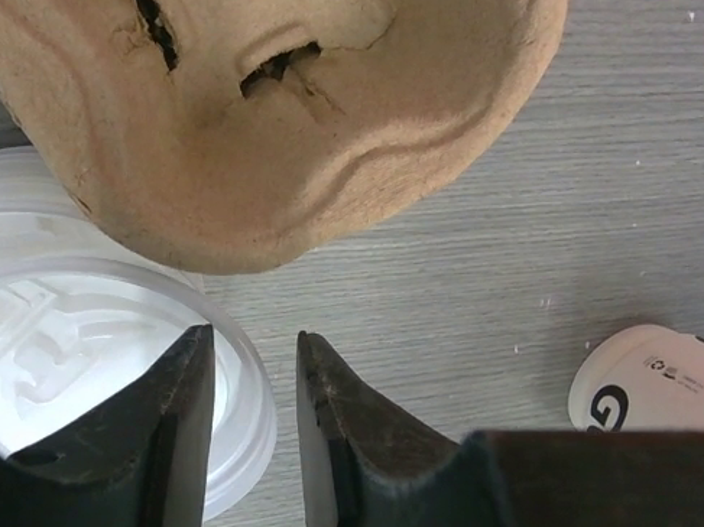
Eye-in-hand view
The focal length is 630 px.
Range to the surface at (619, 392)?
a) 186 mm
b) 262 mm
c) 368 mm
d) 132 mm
b) 262 mm
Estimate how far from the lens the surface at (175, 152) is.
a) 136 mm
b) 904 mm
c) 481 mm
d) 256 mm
a) 136 mm
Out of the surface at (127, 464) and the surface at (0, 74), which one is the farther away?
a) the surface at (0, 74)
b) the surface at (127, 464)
a) the surface at (0, 74)
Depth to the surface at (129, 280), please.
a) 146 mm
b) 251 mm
a) 146 mm
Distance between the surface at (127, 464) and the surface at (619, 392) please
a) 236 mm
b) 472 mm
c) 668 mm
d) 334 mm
a) 236 mm
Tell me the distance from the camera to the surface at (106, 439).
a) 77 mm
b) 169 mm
a) 77 mm
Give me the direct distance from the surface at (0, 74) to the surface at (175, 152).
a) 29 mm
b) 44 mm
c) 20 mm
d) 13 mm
b) 44 mm
